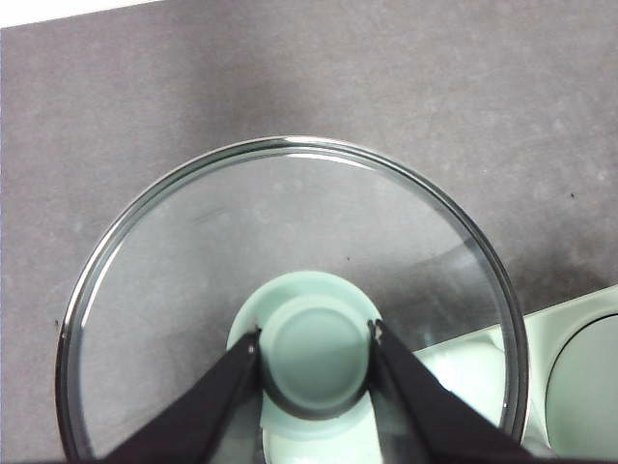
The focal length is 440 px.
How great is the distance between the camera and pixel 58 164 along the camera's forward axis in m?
0.371

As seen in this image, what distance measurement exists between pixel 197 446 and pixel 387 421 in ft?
0.130

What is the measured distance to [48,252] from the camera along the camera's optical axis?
35.2 centimetres

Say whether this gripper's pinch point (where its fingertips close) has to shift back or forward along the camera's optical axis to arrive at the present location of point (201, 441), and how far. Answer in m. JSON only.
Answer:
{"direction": "back", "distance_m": 0.052}

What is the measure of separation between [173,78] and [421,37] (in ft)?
0.811

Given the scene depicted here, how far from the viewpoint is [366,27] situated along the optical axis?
0.441 m

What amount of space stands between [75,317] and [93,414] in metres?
0.229

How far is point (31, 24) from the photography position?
40.4cm

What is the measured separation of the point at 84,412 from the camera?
0.471 feet

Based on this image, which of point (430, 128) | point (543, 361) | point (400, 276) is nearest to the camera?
point (543, 361)

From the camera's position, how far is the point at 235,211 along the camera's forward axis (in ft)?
1.191

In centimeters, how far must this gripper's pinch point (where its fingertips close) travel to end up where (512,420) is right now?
7.8

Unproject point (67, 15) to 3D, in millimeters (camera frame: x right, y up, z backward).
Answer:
(-232, 202, -409)

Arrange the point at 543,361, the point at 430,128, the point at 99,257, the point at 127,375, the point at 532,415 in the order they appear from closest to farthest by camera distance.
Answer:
the point at 99,257
the point at 532,415
the point at 543,361
the point at 127,375
the point at 430,128

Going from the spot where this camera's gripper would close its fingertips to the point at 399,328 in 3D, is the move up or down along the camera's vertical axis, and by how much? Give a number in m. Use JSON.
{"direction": "down", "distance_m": 0.049}

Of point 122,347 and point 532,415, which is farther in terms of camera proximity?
point 122,347

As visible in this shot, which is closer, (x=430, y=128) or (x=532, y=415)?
(x=532, y=415)

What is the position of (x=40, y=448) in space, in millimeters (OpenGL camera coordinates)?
(-199, -155, -315)

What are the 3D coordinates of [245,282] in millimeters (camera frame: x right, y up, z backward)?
(-57, -41, -357)

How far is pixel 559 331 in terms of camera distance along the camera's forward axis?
320 millimetres

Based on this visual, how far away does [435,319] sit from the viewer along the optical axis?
14.10 inches

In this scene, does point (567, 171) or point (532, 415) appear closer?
point (532, 415)

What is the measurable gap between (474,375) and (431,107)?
0.269 meters

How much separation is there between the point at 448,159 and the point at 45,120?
0.359 meters

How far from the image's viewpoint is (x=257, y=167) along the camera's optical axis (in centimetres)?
37.0

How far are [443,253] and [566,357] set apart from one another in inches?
4.60

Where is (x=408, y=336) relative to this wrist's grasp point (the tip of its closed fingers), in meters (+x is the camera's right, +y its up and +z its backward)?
(0.074, -0.055, -0.234)
